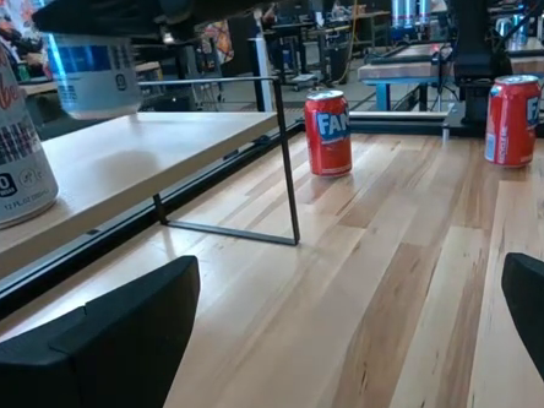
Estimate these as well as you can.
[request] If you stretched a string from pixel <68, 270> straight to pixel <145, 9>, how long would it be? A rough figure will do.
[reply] 0.31m
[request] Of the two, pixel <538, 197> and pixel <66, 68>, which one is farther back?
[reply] pixel <538, 197>
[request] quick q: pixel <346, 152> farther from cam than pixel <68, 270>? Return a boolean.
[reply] true
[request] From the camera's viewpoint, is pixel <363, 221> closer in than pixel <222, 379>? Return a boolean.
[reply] false
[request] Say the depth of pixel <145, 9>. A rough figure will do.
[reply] 0.27m
